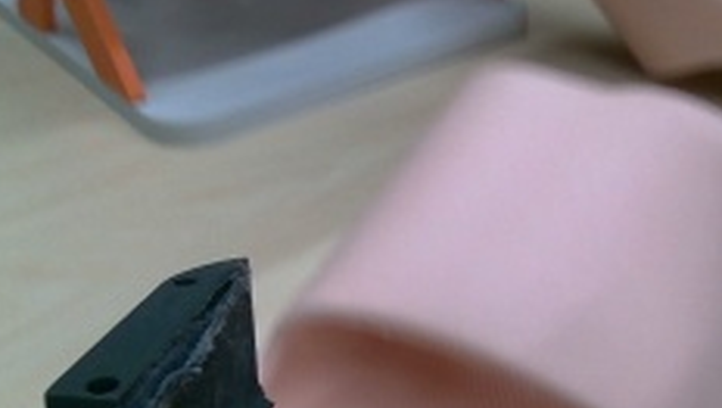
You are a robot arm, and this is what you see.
**The spot at pixel 343,141 vs the spot at pixel 206,288: how much deeper into the scene is the first? No need to be exact.**
That's about 22 cm.

**What's the extra depth of the spot at pixel 14,272 beyond the spot at pixel 135,365? No need to be exact.**
My estimate is 17 cm.

**Determine the distance from the spot at pixel 135,365 to the spot at pixel 14,272. No need to be exact.**
approx 19 cm

**How far away from the viewer does the spot at pixel 290,269 sit? No need to be exact.**
23 cm or so.

**For the log: distance between the spot at pixel 206,288 and the spot at pixel 290,269? No need to be exact.**
approx 14 cm

**Estimate depth: the spot at pixel 141,390. No need to be exact.**
Roughly 7 cm from the viewpoint.

**At what distance from the camera does the spot at pixel 468,1 appear? No need to be exact.**
I'd say 42 cm.

